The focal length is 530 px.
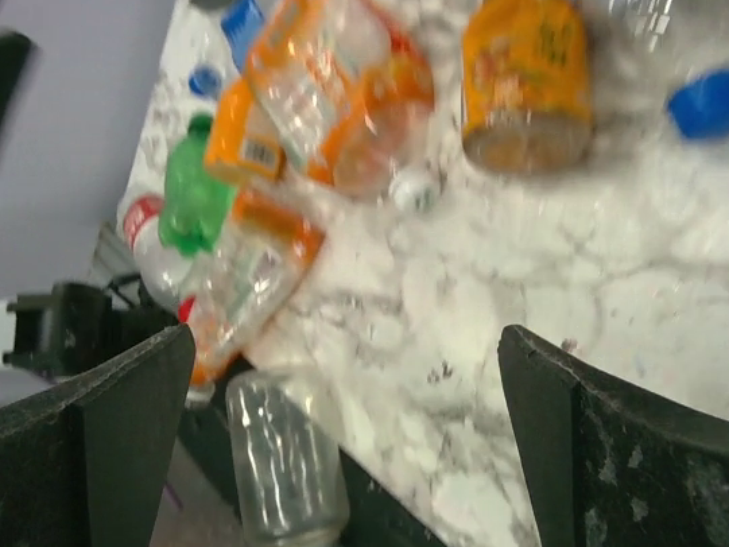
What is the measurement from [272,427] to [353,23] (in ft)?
0.943

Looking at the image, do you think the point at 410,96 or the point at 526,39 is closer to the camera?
the point at 526,39

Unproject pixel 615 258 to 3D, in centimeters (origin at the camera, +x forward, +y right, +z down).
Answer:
(26.6, 12.7, -0.8)

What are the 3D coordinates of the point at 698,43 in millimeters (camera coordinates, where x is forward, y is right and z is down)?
(248, 160, -110)

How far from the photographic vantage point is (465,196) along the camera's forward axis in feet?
1.095

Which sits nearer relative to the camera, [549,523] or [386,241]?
[549,523]

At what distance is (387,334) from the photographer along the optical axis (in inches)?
14.49

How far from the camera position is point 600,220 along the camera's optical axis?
0.273 m

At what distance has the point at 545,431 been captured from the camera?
11.1 centimetres

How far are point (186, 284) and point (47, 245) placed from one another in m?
0.360

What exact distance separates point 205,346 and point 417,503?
214 millimetres

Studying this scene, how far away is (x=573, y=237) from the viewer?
0.925 feet

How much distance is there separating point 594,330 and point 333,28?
26.6 centimetres

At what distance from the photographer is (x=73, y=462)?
89 millimetres

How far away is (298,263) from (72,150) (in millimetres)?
481

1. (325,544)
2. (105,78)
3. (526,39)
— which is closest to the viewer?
(526,39)

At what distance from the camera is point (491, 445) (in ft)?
0.994

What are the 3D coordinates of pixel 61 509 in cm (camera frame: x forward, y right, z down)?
(8.5, -4.9, 3.8)

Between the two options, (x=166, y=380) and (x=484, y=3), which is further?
(x=484, y=3)

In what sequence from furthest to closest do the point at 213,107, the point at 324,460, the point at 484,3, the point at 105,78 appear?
the point at 105,78 → the point at 213,107 → the point at 324,460 → the point at 484,3

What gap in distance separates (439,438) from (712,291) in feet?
0.564

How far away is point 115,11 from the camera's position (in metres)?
0.688

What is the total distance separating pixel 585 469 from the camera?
0.299 ft
